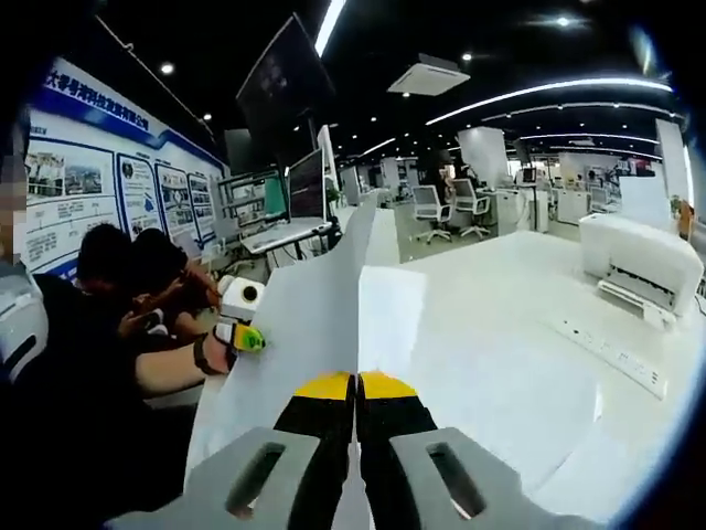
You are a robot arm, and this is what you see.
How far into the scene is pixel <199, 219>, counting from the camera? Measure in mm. about 3027 mm
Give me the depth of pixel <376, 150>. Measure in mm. about 4627 mm
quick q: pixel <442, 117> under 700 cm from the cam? yes
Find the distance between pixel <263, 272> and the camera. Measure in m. about 3.446 m
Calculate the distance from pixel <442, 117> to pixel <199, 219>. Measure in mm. about 5109 mm
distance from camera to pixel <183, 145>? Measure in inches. about 96.6 in
